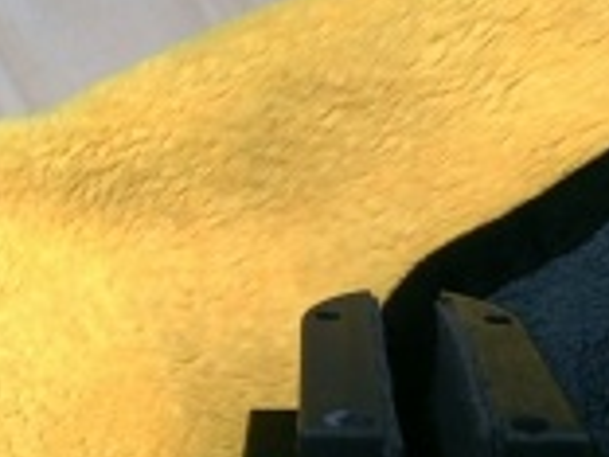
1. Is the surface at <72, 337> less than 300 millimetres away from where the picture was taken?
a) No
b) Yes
b) Yes
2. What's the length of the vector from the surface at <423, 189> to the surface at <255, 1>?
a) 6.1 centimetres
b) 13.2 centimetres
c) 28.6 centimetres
a) 6.1 centimetres
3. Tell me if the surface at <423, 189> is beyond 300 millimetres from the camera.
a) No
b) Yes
a) No
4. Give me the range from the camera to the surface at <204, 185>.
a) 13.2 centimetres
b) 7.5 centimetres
a) 13.2 centimetres
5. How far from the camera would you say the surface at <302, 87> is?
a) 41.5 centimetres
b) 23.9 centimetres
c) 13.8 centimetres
c) 13.8 centimetres
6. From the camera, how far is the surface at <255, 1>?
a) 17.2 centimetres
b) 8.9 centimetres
a) 17.2 centimetres
